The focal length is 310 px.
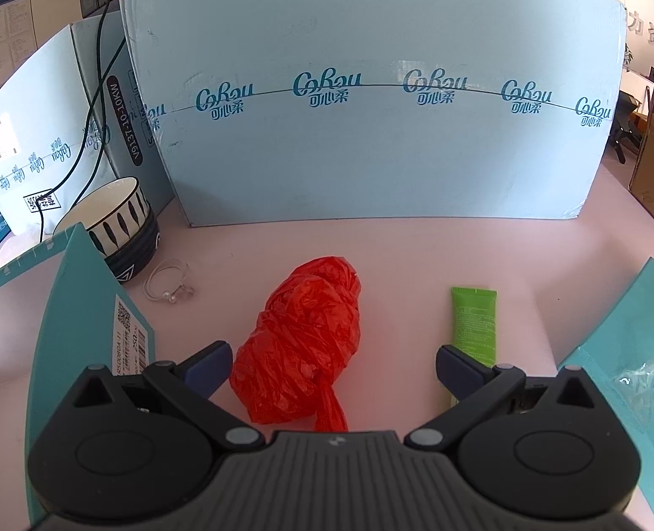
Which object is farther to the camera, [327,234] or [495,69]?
[327,234]

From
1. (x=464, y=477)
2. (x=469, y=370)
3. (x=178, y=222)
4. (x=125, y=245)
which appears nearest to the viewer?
(x=464, y=477)

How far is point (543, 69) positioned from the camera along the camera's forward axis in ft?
0.595

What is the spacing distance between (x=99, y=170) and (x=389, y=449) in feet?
1.243

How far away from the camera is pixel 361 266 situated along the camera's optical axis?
270 millimetres

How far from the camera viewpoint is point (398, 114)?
0.765 ft

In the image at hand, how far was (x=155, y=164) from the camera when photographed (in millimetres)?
343

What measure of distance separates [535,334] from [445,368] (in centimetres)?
14.3

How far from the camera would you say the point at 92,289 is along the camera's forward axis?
15.2 centimetres

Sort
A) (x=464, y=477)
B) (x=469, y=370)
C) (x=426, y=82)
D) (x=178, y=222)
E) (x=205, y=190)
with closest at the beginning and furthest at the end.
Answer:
(x=464, y=477), (x=469, y=370), (x=426, y=82), (x=205, y=190), (x=178, y=222)

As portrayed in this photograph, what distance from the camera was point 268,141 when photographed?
0.843ft

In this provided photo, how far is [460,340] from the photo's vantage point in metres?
0.197

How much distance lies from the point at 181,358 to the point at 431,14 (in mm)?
324

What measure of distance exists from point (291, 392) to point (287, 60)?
0.759 ft

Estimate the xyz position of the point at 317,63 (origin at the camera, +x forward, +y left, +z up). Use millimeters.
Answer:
(207, 8, 156)

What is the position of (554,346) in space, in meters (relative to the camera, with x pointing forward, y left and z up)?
(0.191, -0.176, -0.062)

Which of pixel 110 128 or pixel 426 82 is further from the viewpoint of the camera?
pixel 110 128

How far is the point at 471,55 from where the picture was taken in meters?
0.188

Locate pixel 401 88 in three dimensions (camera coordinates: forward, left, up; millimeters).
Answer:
(216, -58, 140)

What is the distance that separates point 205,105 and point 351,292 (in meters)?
0.198

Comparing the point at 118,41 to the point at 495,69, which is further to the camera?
the point at 118,41

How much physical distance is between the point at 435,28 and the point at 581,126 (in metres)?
0.176

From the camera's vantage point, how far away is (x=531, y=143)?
234 millimetres
